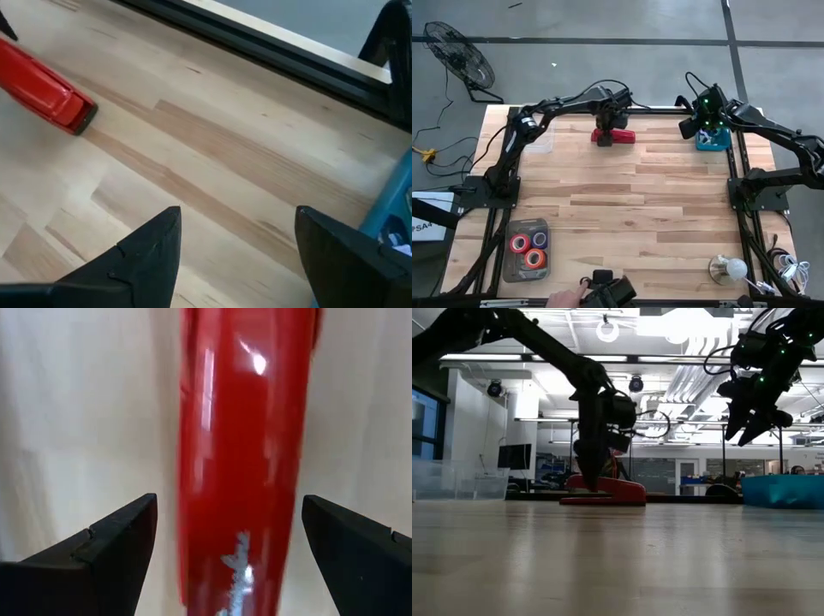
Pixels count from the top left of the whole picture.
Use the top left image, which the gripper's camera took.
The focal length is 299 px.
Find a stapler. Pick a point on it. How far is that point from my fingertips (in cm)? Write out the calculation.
Where the fingertips would meet: at (242, 217), depth ≈ 10.9 cm
Stapler: at (16, 75), depth ≈ 26.0 cm
Ahead = object depth − fingertip depth = 26.0 − 10.9 = 15.1 cm
Right of the fingertips ≈ -18.5 cm
Down from the fingertips ≈ -9.9 cm
Total distance = √(ahead² + right² + down²) = √(15.1² + (-18.5)² + (-9.9)²) = 25.9 cm
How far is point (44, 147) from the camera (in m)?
0.29
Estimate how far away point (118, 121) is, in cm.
28.7
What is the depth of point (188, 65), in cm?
28.6
